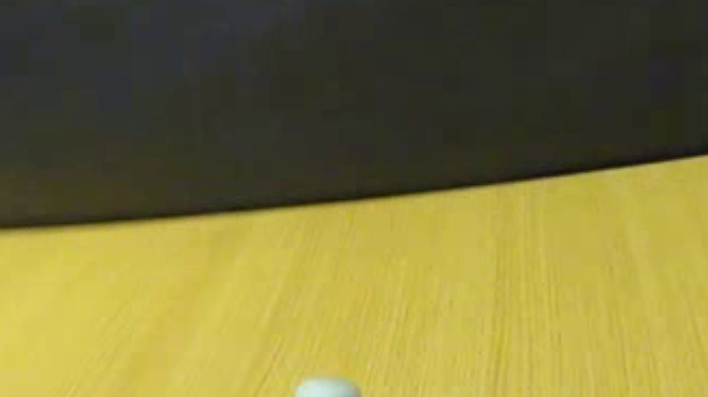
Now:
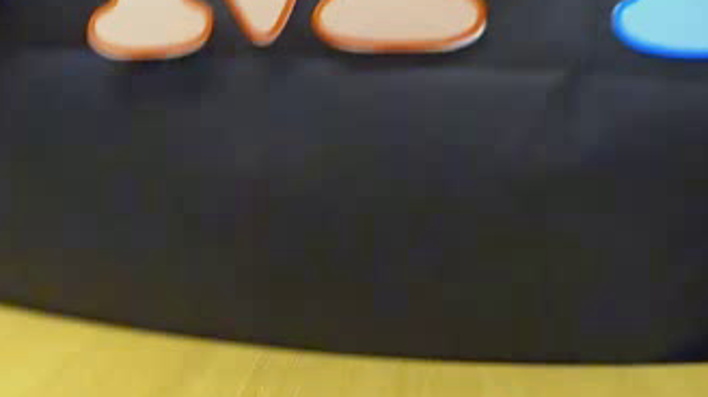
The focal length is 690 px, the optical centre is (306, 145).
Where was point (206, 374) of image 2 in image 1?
[236, 265]
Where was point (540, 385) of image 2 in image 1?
[700, 188]
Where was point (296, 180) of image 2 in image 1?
out of view
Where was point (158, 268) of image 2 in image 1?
[152, 142]
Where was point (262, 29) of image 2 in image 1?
out of view
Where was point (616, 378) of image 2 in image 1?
out of view
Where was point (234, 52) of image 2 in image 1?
out of view
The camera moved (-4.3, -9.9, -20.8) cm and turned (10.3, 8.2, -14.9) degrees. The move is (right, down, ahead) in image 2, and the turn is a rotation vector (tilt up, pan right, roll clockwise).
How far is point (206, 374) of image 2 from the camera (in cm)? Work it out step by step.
Same point in image 1: (236, 265)
Lens distortion: too large to triangulate
Estimated depth ≈ 64.6 cm
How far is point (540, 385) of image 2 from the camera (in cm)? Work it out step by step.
Same point in image 1: (700, 188)
Lens distortion: too large to triangulate
Estimated depth ≈ 61.7 cm
